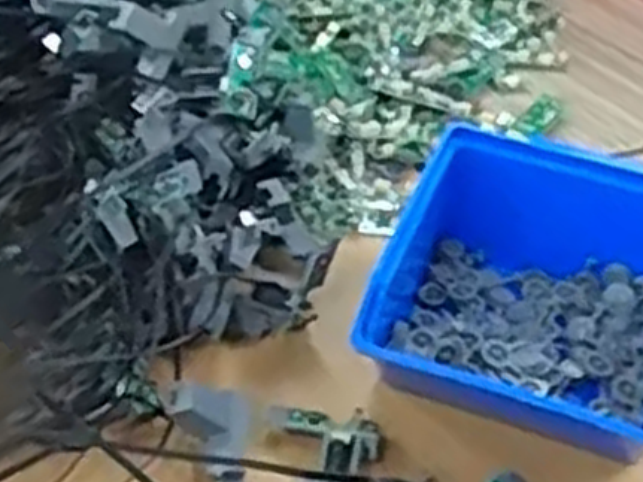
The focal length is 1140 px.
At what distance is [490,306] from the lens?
0.489 meters

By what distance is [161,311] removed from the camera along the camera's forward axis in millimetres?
431

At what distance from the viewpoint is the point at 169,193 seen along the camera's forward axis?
44.1cm

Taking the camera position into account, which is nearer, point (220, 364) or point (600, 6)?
point (220, 364)

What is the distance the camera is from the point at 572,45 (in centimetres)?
70.3

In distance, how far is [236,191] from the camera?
1.638 ft

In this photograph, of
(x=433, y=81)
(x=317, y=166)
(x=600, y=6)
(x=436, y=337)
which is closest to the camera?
(x=436, y=337)

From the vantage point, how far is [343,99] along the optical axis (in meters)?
0.605

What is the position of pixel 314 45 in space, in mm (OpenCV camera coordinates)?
(-4, -112, 651)

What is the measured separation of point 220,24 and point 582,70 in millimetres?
256

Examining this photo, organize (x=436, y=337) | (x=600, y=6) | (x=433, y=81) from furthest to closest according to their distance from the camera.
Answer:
(x=600, y=6), (x=433, y=81), (x=436, y=337)

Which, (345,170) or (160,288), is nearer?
(160,288)

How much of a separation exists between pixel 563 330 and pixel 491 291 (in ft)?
0.113

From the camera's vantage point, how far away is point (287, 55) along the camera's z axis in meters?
0.631

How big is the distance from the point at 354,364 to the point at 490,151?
0.107 meters

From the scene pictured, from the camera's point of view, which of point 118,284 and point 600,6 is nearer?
point 118,284

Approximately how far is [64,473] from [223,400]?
6.4cm

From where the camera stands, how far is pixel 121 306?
427 mm

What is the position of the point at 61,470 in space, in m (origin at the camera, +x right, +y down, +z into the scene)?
(-0.091, 0.081, 0.396)

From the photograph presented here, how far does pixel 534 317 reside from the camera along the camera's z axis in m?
0.486

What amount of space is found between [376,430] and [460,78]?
28.8 centimetres

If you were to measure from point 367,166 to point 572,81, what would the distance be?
0.171 metres

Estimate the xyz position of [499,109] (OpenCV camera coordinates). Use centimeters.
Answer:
(9.8, -7.3, 63.8)
